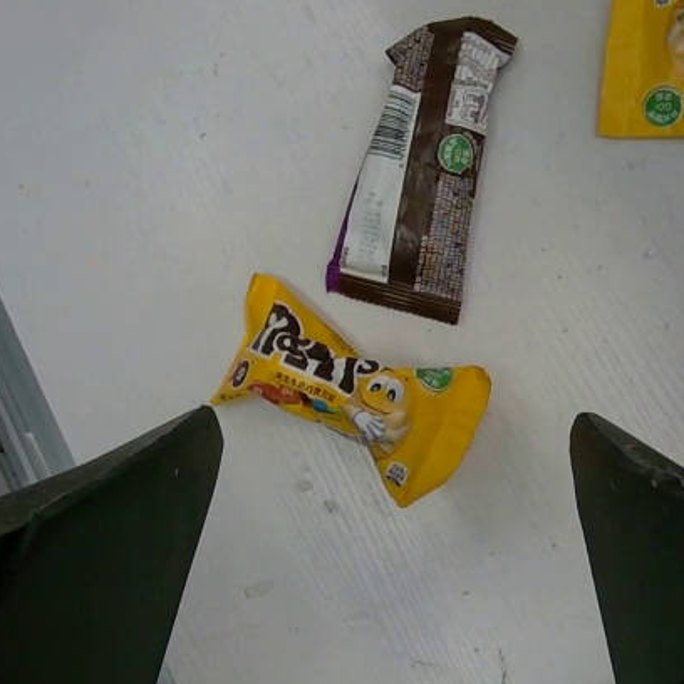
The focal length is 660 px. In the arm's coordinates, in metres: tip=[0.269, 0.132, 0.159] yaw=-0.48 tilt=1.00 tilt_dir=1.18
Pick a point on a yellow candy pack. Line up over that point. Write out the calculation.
Yellow candy pack: at (414, 416)
Where the gripper would land: (443, 427)
Gap right in the picture ≈ -0.011 m
Gap up in the picture ≈ 0.003 m
Picture right, in the arm's axes = (cos(yaw), sin(yaw)) = (cos(-0.48), sin(-0.48)) = (0.887, -0.462)
Picture up, in the arm's axes = (-sin(yaw), cos(yaw)) = (0.462, 0.887)
Move = gap right * picture right + gap up * picture up = -0.011 * (0.887, -0.462) + 0.003 * (0.462, 0.887) = (-0.008, 0.008) m
Target = tip + move = (0.269, 0.132) + (-0.008, 0.008) = (0.261, 0.140) m
Distance to move = sqrt((-0.008)^2 + 0.008^2) = 0.011 m
Lined up before the move (within 0.02 m)? 0.011 < 0.02, so yes
